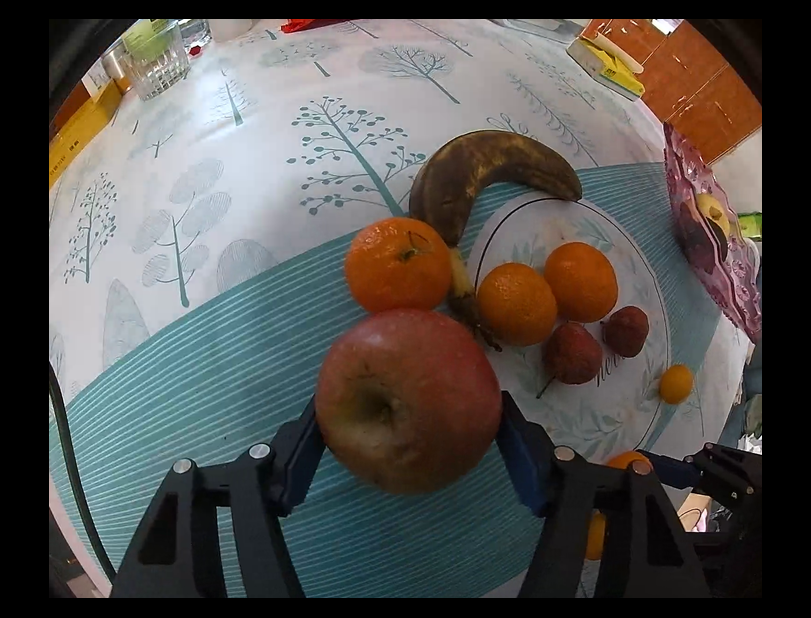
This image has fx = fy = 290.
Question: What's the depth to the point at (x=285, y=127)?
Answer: 0.155 m.

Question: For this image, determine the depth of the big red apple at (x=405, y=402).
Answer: 0.073 m.

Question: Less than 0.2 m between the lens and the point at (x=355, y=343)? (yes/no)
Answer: Yes.

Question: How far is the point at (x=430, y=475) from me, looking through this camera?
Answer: 0.073 m.

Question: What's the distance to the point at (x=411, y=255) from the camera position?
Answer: 0.104 m.

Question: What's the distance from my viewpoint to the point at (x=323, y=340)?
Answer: 0.127 m.

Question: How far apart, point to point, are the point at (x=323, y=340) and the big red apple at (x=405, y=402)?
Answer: 0.067 m.

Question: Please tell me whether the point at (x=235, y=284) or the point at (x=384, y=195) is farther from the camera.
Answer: The point at (x=384, y=195).

